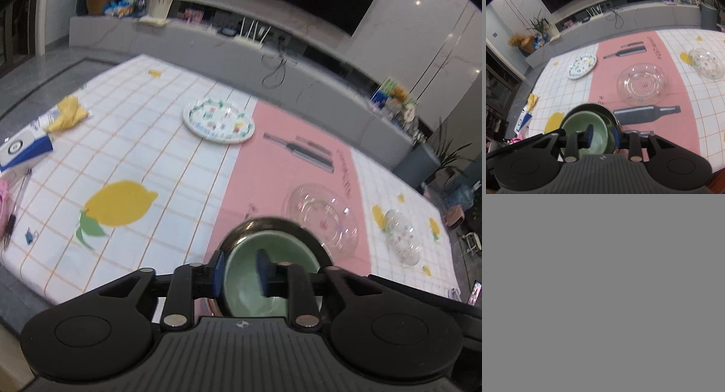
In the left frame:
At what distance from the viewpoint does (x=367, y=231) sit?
39.1cm

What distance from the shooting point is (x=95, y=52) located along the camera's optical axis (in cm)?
118.7

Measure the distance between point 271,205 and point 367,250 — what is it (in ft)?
0.679

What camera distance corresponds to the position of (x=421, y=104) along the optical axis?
1.239m

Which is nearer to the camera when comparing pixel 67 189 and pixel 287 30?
pixel 67 189

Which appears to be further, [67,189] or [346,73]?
[346,73]

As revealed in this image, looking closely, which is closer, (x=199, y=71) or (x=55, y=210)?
(x=55, y=210)

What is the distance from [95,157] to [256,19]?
4.873 ft

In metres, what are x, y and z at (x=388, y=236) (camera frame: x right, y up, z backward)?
(0.319, -0.076, -0.408)

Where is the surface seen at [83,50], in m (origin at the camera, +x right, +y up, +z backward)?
(-1.288, 1.234, -1.172)

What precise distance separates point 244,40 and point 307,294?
152.9cm

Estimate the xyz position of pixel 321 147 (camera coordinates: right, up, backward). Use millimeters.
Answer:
(188, 127, -497)

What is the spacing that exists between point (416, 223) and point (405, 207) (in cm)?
5.8

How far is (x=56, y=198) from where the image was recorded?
22.6 centimetres

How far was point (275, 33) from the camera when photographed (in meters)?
1.205

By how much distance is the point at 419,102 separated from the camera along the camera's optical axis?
48.58 inches

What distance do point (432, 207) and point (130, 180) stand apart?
91.8cm

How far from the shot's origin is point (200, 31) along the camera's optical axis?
110.4 centimetres

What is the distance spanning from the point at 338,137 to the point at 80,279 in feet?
5.402

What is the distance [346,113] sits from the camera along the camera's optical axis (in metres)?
1.319

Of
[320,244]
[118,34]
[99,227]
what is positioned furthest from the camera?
[118,34]

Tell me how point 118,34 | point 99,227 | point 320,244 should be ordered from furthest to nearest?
point 118,34, point 99,227, point 320,244

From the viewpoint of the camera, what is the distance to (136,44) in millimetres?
1196
